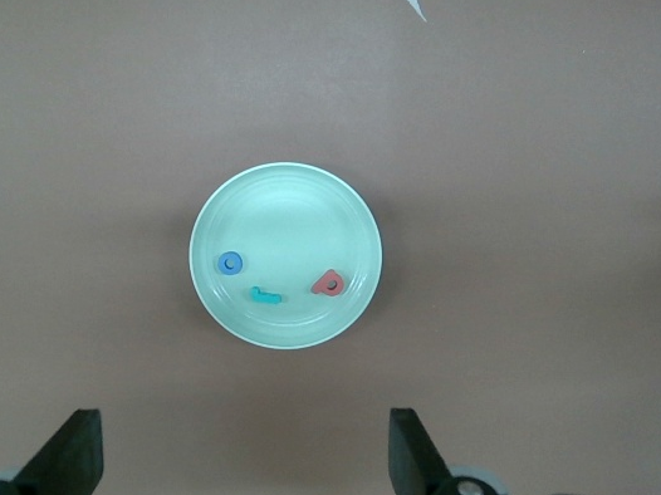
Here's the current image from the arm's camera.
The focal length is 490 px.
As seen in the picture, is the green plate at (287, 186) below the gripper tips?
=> no
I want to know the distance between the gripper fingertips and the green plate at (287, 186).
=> 35.8 centimeters
